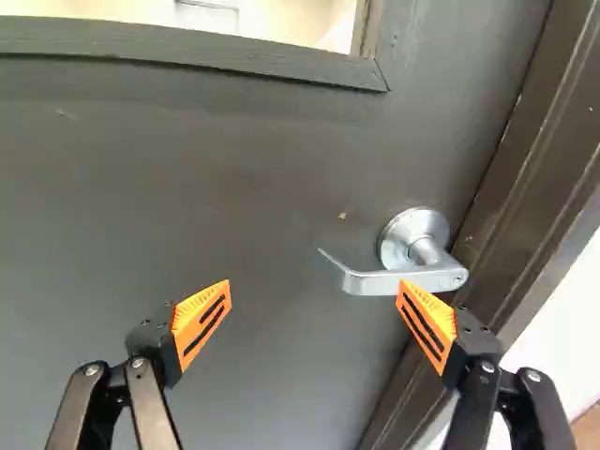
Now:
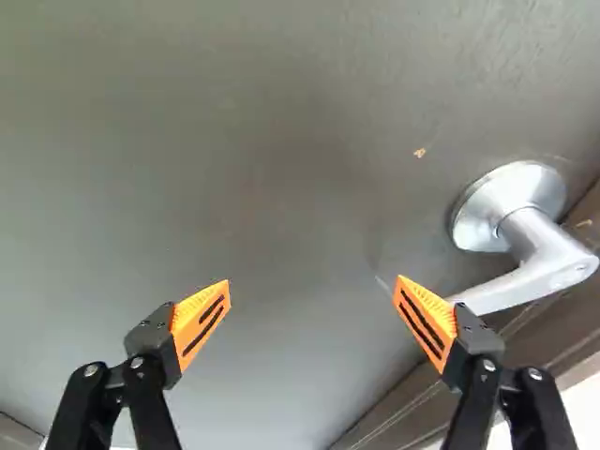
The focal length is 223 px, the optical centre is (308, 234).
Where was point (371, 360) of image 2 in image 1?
[355, 372]
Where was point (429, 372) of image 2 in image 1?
[404, 372]
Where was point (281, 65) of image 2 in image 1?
[242, 175]
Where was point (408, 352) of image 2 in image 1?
[383, 357]
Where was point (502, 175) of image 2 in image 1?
[406, 216]
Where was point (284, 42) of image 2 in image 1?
[241, 163]
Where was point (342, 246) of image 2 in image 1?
[308, 282]
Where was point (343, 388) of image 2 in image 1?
[338, 405]
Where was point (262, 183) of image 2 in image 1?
[239, 249]
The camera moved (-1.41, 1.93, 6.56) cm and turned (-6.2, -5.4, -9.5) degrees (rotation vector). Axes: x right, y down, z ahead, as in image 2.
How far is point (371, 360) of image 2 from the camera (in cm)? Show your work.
In image 1: (355, 372)
Lens distortion: small
Corrected for the turn = (355, 372) rotated by (6.2, 5.4, 9.5) degrees = (353, 350)
Disparity in x = 353 - 371 = -18 px
Pixels from centre = 353 - 308 = 45 px
Depth = (focal length * move right - pixels from centre * move ahead) / disparity = (223 * (-1.41) - 45 * 6.56) / (-18) = (-314.43 - 295.2) / (-18) = -609.63 / (-18) = 33.9 cm
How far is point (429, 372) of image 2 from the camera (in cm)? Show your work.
In image 1: (404, 372)
Lens distortion: small
Corrected for the turn = (404, 372) rotated by (6.2, 5.4, 9.5) degrees = (401, 360)
Disparity in x = 401 - 429 = -28 px
Pixels from centre = 401 - 308 = 93 px
Depth = (focal length * move right - pixels from centre * move ahead) / disparity = (223 * (-1.41) - 93 * 6.56) / (-28) = (-314.43 - 610.08) / (-28) = -924.51 / (-28) = 33.0 cm
